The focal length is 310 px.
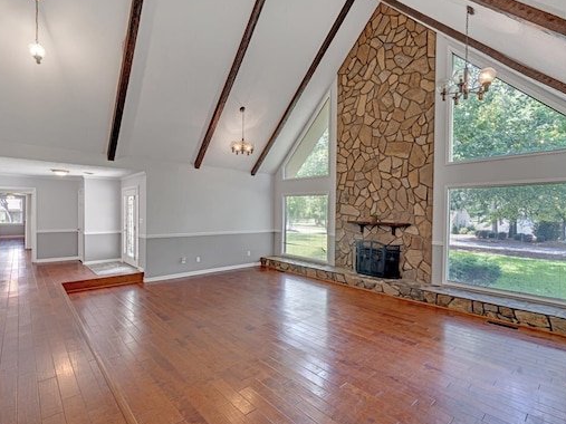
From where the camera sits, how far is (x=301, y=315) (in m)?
4.74

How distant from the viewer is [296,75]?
260 inches

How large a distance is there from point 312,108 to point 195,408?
22.7 ft

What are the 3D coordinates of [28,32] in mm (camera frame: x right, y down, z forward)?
(-3361, -2370, 4242)

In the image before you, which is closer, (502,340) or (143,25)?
(502,340)

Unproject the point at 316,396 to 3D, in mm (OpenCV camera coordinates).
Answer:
(296, 1614, 2664)

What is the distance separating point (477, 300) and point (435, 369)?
2081mm

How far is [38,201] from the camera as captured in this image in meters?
8.58

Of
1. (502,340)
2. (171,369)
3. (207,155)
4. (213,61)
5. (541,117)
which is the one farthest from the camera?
(207,155)

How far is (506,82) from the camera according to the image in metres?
4.72

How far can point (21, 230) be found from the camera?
45.9ft

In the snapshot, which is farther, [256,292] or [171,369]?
[256,292]

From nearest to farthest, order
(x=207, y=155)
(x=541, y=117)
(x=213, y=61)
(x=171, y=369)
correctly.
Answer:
1. (x=171, y=369)
2. (x=541, y=117)
3. (x=213, y=61)
4. (x=207, y=155)

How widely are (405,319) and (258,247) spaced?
5.13 m

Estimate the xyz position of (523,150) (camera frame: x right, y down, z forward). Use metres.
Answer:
(3.70, -0.95, 4.61)

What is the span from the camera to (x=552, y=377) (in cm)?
293

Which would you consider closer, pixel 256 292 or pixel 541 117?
pixel 541 117

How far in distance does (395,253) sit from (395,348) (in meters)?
2.77

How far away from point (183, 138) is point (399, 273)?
17.5ft

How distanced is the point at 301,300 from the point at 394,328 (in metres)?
1.78

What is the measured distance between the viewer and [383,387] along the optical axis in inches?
110

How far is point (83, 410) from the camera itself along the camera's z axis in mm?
2373

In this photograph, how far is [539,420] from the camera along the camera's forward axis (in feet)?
7.67
